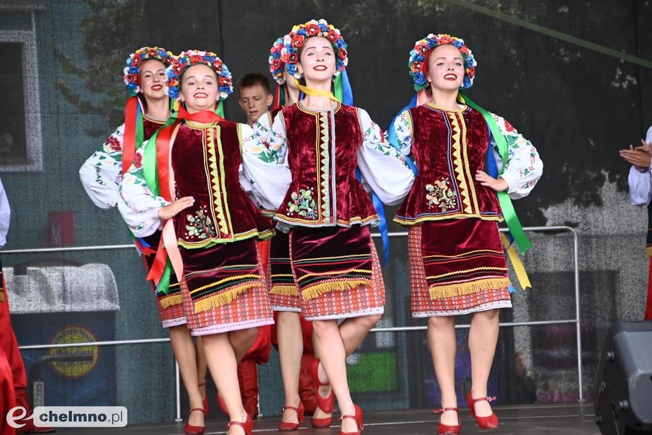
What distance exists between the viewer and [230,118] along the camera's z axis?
11.5 metres

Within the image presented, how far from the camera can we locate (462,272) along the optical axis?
26.7 feet

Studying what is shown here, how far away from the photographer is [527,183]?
8562 millimetres

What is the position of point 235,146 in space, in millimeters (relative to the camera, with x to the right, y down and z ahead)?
(-353, -275, 7758)

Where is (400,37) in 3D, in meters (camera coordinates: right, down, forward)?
(0.43, -1.04, 11.52)

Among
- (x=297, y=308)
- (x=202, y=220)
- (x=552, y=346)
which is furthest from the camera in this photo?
(x=552, y=346)

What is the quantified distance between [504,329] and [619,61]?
1744 mm

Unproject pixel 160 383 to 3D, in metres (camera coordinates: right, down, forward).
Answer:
(-0.93, 0.93, 11.15)

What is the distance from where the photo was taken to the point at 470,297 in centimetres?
810

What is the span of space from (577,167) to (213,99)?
4.27 m

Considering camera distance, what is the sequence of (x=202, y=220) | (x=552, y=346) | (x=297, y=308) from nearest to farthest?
1. (x=202, y=220)
2. (x=297, y=308)
3. (x=552, y=346)

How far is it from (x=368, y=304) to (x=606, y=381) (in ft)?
10.3

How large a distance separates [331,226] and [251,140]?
0.47 meters

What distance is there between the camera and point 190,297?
752cm

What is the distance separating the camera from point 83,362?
36.0 ft

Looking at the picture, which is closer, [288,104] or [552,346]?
[288,104]

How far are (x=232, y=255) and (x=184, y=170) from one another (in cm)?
39

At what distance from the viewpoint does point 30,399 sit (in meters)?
10.9

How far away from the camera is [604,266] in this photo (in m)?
11.8

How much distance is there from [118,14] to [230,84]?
3.21 m

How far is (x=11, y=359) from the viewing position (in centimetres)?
945

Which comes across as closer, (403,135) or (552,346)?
(403,135)

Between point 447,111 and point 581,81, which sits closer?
point 447,111
